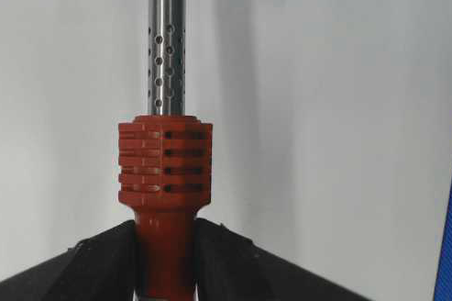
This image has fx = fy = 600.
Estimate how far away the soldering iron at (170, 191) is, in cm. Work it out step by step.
True span ≈ 2.4 cm
Edges: (118, 191), (210, 191)
Apparent span = 210 − 118 = 92 px
Depth = focal length × true span ÷ apparent span = 600 × 2.4 ÷ 92 = 15.7 cm
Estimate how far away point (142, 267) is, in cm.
15.3
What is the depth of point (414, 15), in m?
0.207
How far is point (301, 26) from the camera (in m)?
0.203
